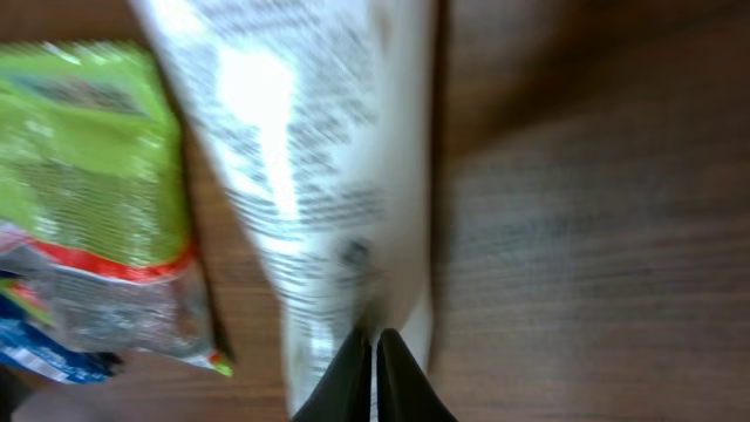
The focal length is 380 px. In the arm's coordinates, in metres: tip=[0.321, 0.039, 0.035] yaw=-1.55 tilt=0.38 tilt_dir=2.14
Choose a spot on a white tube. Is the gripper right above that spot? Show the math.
White tube: pixel (298, 72)
Where the gripper would land: (412, 242)
Error right in the image ≈ -0.023 m
Error up in the image ≈ 0.060 m
Image right, in the arm's axes = (cos(yaw), sin(yaw)) = (cos(-1.55), sin(-1.55)) = (0.021, -1.000)
Image up, in the arm's axes = (-sin(yaw), cos(yaw)) = (1.000, 0.021)
Move = error right · image right + error up · image up = -0.023 · (0.021, -1.000) + 0.060 · (1.000, 0.021) = (0.060, 0.024) m
New position = tip + move = (0.321, 0.039) + (0.060, 0.024) = (0.381, 0.063) m
Distance to move = √(0.060² + 0.024²) = 0.065 m
Lined up (within 0.02 m)? 0.065 ≥ 0.02, so no
